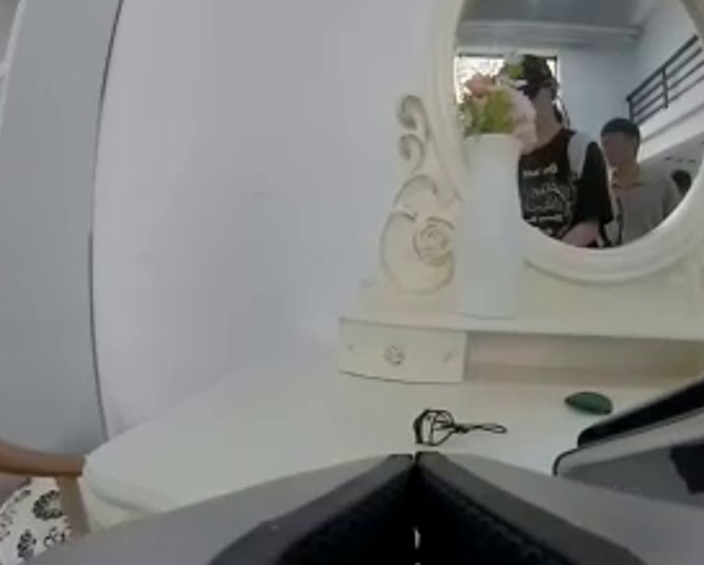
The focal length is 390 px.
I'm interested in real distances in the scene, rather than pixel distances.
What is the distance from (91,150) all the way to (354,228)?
68.7cm

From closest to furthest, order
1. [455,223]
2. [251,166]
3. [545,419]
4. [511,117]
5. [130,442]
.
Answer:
[130,442]
[545,419]
[511,117]
[455,223]
[251,166]

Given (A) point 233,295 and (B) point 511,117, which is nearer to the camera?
(B) point 511,117

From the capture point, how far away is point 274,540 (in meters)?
0.07

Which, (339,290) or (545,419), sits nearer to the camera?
(545,419)

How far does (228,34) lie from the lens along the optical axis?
0.70 meters

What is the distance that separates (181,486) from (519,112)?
533 millimetres

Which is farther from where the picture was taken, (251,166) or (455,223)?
(251,166)

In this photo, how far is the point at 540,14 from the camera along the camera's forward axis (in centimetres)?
52.6

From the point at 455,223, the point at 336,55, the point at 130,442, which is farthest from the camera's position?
the point at 336,55

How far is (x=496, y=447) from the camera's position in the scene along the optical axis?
1.066 feet

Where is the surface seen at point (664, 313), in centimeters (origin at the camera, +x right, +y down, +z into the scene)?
(47.5, 5.1, 48.0)

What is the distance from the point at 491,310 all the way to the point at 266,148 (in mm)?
486

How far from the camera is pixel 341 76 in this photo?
626 mm

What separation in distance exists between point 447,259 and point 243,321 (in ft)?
1.32

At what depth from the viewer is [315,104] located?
2.123ft

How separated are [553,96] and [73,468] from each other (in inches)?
34.28

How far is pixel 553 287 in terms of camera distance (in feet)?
1.74

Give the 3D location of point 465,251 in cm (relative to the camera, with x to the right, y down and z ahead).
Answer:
(14.7, -4.1, 48.9)

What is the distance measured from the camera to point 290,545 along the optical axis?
65mm

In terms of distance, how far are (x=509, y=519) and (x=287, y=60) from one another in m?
0.76

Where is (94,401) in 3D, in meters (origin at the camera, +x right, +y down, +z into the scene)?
(-0.653, 0.295, 0.895)

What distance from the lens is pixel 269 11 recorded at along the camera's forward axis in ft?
2.18
